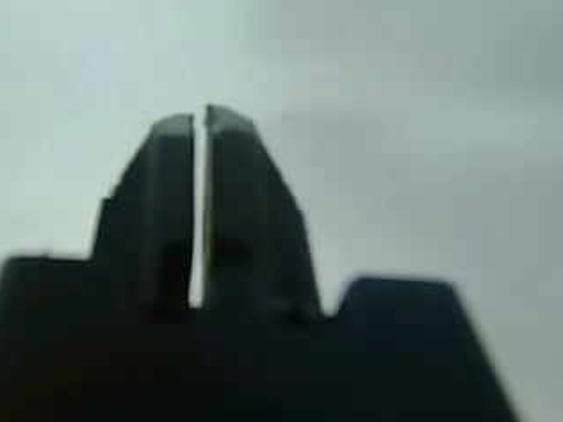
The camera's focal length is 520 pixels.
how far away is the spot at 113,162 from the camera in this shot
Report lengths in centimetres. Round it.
Around 16 centimetres

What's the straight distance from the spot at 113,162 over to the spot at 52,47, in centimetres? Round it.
Around 4 centimetres

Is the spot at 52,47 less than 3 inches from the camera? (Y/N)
N

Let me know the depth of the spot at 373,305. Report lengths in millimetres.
Around 57 millimetres

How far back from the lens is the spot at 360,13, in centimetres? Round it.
Around 15 centimetres

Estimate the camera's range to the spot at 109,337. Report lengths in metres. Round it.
Around 0.05 metres

